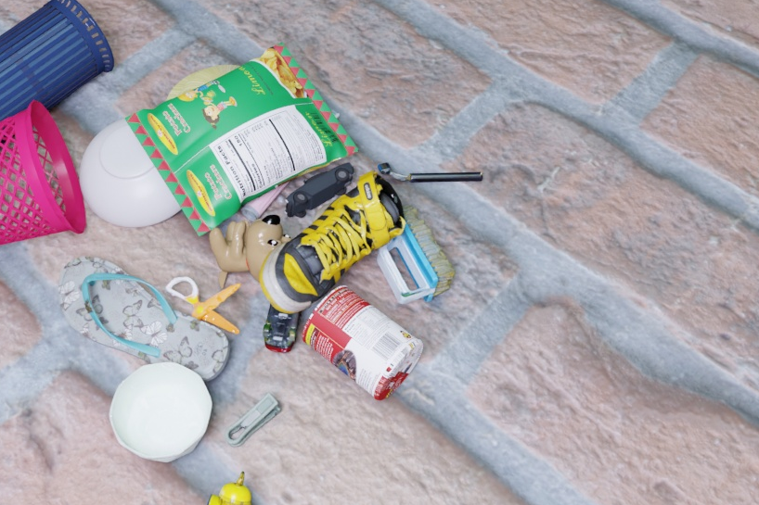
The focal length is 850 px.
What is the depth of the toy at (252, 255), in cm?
108.2
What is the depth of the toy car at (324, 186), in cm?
116.2
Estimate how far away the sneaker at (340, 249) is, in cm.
102.6
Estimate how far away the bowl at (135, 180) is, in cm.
118.0
